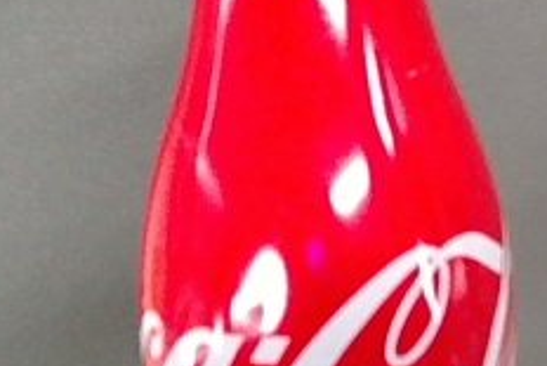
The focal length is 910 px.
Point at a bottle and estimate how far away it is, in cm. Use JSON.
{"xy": [326, 305], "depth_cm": 10.3}
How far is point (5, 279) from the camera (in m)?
0.28
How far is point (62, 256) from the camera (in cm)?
28.0
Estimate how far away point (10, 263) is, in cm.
28.0
